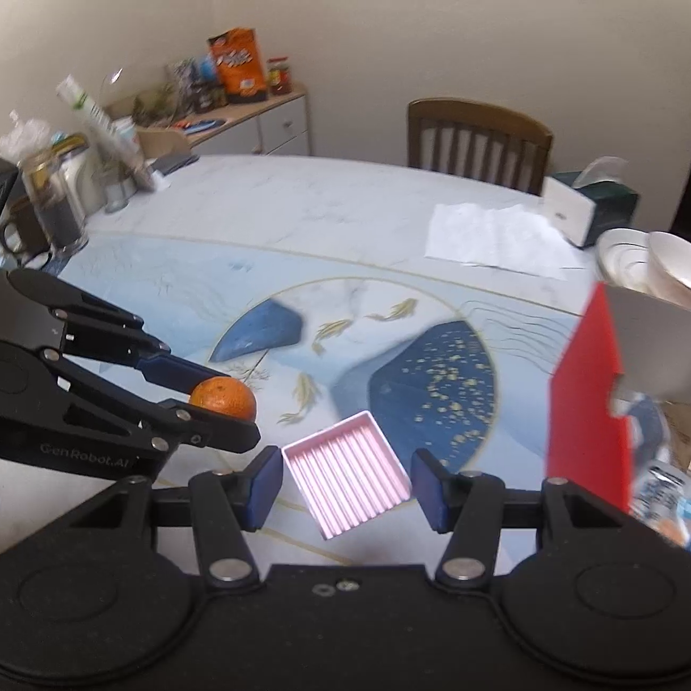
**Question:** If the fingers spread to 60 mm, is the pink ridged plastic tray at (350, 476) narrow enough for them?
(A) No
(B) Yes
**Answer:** B

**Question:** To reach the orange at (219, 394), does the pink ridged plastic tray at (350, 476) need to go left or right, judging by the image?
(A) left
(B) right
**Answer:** A

